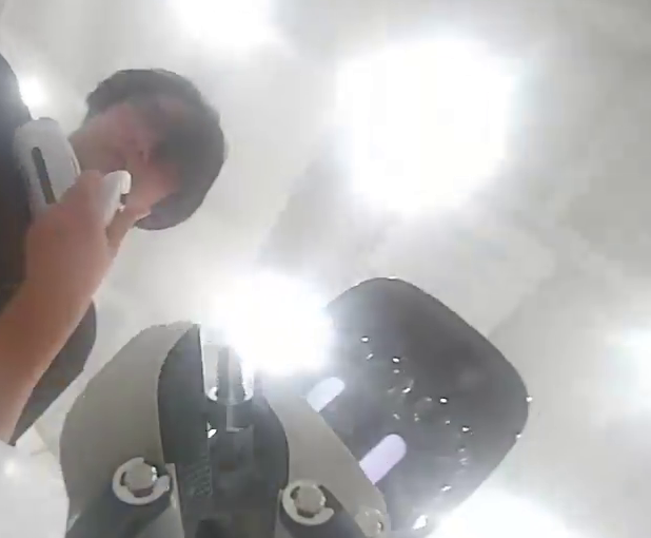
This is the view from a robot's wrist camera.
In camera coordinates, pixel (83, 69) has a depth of 584 cm.
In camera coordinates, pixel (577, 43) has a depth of 397 cm.
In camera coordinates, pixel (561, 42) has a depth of 402 cm.
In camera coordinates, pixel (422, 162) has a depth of 468 cm.
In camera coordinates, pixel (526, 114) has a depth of 420 cm.
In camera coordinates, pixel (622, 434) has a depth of 367 cm.
